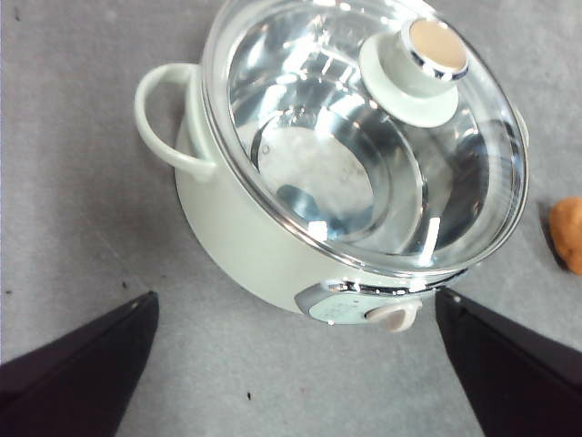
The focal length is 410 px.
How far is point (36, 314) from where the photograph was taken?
0.29 meters

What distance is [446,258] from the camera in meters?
0.26

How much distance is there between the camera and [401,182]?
38.6cm

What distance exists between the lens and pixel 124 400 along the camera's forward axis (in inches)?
4.32

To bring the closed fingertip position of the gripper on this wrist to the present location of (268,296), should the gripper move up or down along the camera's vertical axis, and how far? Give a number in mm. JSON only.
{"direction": "down", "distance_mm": 30}

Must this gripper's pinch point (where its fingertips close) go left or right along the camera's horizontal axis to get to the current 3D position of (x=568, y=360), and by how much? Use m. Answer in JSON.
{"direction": "right", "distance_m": 0.056}

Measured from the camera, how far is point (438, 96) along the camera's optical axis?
0.24 metres

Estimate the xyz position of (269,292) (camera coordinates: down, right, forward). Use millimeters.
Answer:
(53, -20, 296)

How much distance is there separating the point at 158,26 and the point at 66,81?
113mm

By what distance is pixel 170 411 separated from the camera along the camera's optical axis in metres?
0.29

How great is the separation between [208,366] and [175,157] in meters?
0.17

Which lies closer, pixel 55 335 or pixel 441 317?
pixel 441 317

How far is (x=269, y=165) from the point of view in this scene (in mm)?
361

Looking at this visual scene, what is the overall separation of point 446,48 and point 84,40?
0.33 m

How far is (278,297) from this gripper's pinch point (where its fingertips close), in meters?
0.17

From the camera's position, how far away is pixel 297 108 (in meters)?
0.37

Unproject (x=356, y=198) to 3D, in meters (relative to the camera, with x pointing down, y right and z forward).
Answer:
(-0.020, 0.054, 0.384)

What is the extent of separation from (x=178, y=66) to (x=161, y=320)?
182mm

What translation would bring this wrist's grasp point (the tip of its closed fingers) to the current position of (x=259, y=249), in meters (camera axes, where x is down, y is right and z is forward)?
(-0.008, -0.024, 0.124)

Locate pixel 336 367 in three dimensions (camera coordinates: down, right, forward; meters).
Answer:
(0.124, 0.033, 0.346)

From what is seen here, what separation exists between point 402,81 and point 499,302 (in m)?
0.30

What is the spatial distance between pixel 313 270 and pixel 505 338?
153mm

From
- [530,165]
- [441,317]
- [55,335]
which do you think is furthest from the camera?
[530,165]

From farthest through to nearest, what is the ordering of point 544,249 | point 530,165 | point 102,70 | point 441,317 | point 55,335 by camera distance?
point 530,165
point 544,249
point 102,70
point 55,335
point 441,317

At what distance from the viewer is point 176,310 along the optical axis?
12.59 inches

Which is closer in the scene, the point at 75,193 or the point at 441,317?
the point at 441,317

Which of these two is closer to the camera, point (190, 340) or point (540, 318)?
point (190, 340)
